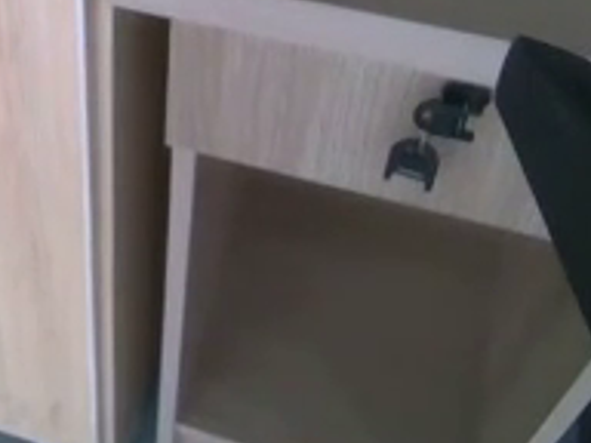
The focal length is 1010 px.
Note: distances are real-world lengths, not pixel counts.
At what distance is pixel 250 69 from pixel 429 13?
0.092 m

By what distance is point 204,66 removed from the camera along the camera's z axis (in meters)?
0.508

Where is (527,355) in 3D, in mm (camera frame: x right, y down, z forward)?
(168, 99, 849)

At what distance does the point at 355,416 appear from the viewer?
0.944m

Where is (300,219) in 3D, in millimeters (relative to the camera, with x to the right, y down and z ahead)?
(2, -2, 1031)

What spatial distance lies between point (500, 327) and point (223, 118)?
1.647 ft

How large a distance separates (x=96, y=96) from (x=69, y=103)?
1.5 centimetres

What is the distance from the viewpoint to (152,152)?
0.646 metres

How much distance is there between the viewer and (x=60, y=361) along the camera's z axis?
0.774m

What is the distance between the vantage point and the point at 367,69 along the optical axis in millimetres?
486

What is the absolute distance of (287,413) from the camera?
0.936 m

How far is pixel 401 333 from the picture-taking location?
987 mm

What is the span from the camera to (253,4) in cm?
45.6

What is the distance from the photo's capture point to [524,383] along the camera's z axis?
837 millimetres

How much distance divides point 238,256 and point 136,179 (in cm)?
37.0

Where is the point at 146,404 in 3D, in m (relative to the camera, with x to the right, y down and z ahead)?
(-0.139, 0.171, 0.953)
